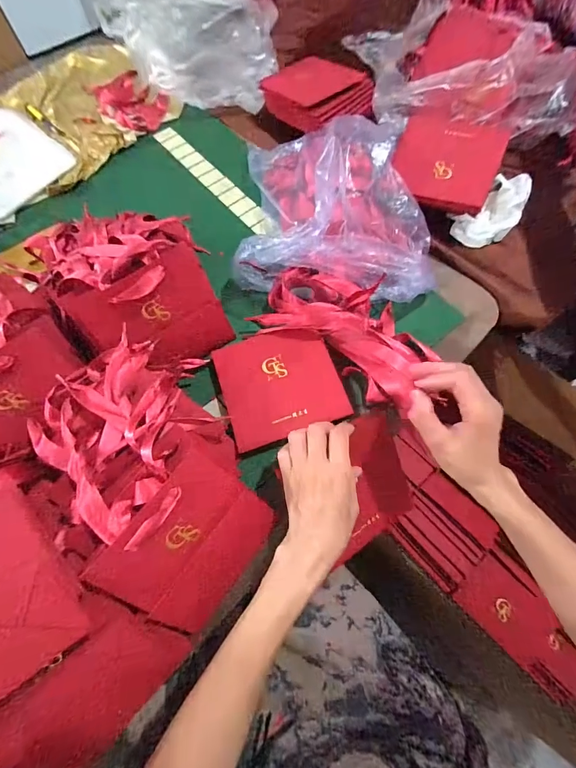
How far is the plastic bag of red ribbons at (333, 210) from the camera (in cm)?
51.8
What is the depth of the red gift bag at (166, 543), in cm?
35.3
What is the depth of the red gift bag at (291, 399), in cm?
44.6
